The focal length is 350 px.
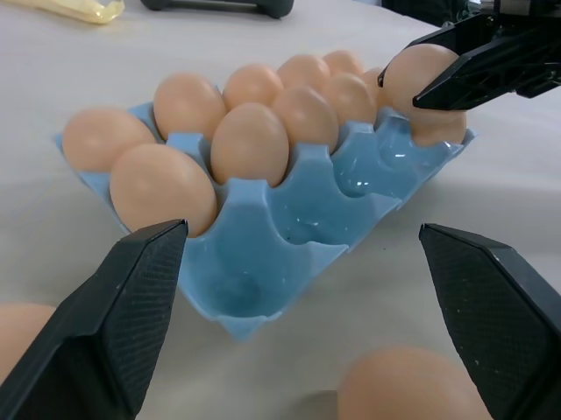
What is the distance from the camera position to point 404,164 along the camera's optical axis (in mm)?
201

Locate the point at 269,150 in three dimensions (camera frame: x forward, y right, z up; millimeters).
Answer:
(159, -5, 28)

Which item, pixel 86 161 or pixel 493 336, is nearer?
pixel 493 336

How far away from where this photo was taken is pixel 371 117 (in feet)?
0.686

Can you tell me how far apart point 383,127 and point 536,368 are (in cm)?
17.3

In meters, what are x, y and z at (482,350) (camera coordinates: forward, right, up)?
(0.073, 0.043, -0.030)

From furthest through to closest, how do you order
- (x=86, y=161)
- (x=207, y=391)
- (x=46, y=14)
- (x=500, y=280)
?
(x=46, y=14), (x=86, y=161), (x=207, y=391), (x=500, y=280)

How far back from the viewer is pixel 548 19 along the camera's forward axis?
0.180 m

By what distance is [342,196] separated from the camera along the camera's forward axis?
0.560 ft

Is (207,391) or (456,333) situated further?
(207,391)

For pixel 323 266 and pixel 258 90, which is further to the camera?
pixel 258 90

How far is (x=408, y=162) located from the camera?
204 mm

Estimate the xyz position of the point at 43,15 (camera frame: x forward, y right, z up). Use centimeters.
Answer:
(35.7, -24.7, 20.6)

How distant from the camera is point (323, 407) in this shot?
115 mm

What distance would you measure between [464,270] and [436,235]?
17 mm

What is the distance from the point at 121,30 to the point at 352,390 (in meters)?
0.401

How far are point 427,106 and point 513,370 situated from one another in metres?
0.169

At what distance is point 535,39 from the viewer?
0.584 ft

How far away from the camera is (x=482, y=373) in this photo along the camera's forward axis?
0.241 feet

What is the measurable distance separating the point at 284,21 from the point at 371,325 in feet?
1.523

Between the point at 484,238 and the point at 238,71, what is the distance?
0.526 ft

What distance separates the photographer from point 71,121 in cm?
15.0

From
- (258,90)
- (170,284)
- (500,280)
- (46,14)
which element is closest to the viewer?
(500,280)
